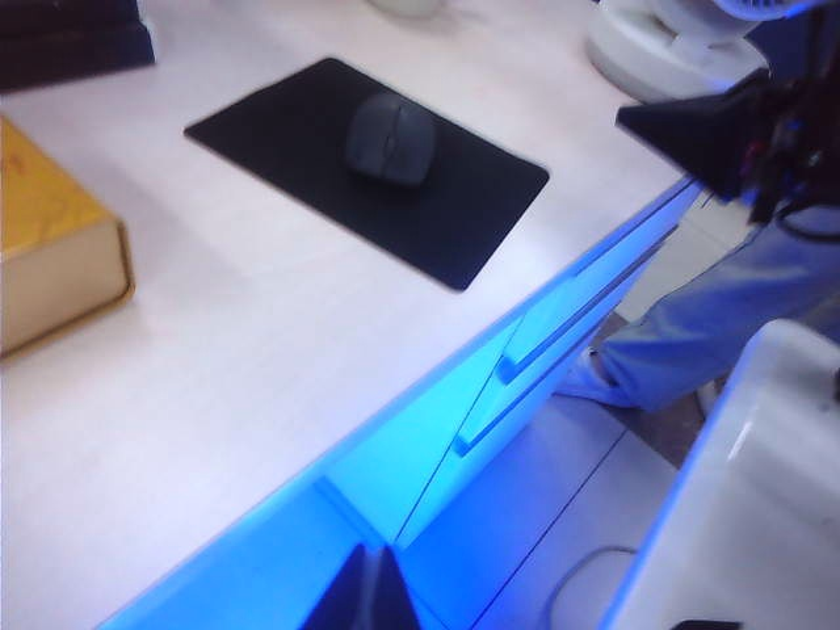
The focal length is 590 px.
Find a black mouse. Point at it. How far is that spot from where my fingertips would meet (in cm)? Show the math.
Where the fingertips would meet: at (372, 555), depth ≈ 9.5 cm
Black mouse: at (389, 147), depth ≈ 40.8 cm
Ahead = object depth − fingertip depth = 40.8 − 9.5 = 31.3 cm
Right of the fingertips ≈ -2.0 cm
Down from the fingertips ≈ -15.4 cm
Total distance = √(ahead² + right² + down²) = √(31.3² + (-2.0)² + (-15.4)²) = 34.9 cm
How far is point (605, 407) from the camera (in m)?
1.366
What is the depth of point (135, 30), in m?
0.425
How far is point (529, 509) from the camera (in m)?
1.150
